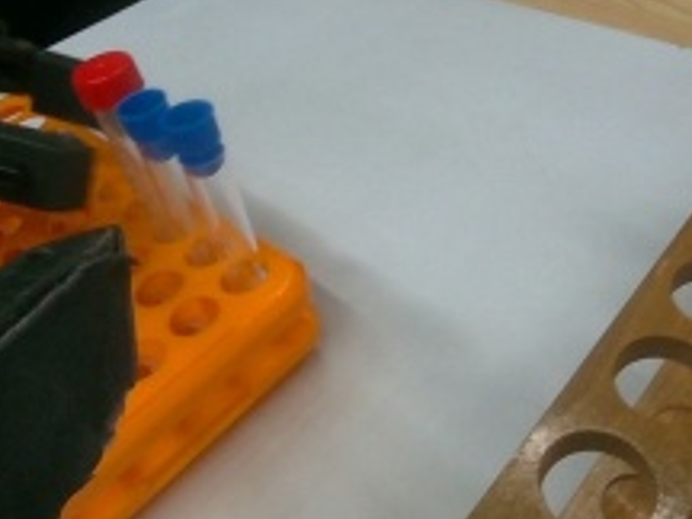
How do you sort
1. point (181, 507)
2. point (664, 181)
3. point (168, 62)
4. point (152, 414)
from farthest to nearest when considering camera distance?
point (168, 62), point (664, 181), point (181, 507), point (152, 414)

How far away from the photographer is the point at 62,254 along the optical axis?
0.269ft

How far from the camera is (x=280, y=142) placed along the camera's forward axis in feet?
1.29

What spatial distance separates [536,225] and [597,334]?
2.52 inches

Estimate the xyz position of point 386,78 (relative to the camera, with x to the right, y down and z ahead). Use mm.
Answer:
(25, -111, 419)

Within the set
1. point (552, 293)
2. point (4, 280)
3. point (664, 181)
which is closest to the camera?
point (4, 280)

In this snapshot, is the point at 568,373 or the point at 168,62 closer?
the point at 568,373

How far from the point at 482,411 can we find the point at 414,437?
0.084ft

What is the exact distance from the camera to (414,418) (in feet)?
0.83

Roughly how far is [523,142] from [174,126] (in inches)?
7.99

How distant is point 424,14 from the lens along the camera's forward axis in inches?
18.34

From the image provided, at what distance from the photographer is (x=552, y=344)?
263 mm

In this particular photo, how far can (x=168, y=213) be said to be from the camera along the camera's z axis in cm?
26.6

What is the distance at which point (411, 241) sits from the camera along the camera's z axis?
31.7cm

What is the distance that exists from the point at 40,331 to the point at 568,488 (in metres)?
0.20

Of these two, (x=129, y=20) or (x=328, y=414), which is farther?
(x=129, y=20)

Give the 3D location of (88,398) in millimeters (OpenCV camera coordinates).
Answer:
(-28, 15, 80)

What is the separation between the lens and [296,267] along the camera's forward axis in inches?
9.86

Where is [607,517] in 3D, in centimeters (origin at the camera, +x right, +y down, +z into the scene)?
(7.6, 7.5, 20.1)

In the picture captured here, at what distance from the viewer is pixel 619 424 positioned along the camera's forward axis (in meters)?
0.14

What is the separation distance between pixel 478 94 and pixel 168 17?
0.28m

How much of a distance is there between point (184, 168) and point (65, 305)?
145 mm

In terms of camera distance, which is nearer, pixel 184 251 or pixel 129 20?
pixel 184 251
